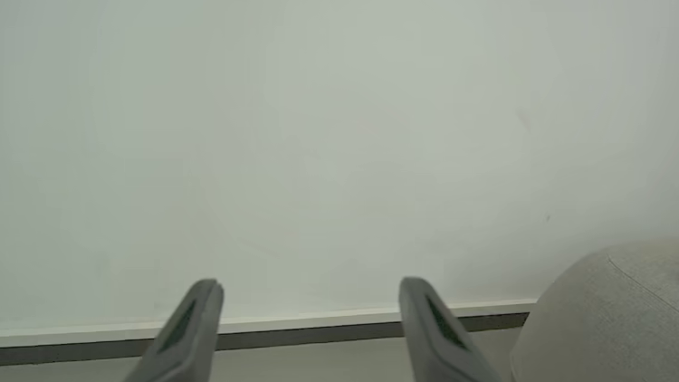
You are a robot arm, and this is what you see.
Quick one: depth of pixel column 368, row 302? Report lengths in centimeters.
79.4
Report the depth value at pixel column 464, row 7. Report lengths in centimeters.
62.6
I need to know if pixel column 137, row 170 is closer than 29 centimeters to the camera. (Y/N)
N
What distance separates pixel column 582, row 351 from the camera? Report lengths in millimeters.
527
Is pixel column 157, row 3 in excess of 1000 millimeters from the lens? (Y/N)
N
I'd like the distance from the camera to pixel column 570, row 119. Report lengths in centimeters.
74.7
